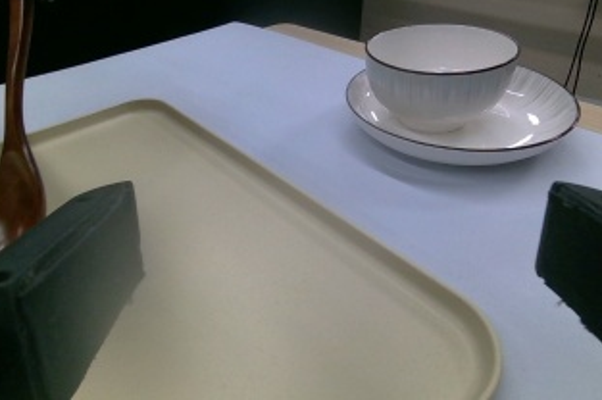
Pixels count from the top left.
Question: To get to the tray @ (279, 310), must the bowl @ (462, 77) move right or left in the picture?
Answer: Left

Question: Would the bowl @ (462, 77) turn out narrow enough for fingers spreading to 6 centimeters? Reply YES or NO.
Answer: NO

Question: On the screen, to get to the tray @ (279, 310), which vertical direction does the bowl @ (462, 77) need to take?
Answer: Down

